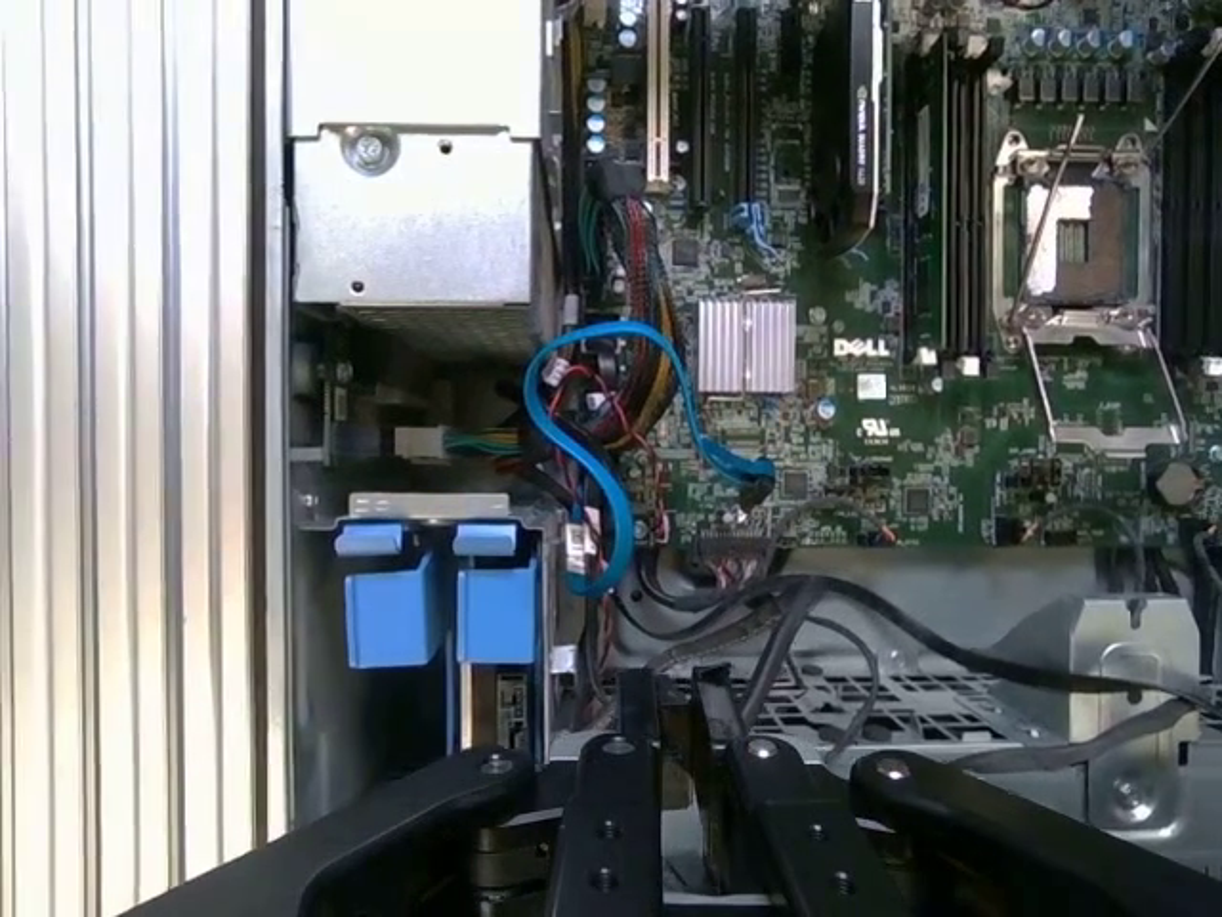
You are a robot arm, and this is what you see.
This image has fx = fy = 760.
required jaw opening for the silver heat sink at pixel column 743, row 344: 4.4 cm.
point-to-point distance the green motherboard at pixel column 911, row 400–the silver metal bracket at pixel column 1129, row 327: 10.6 cm.
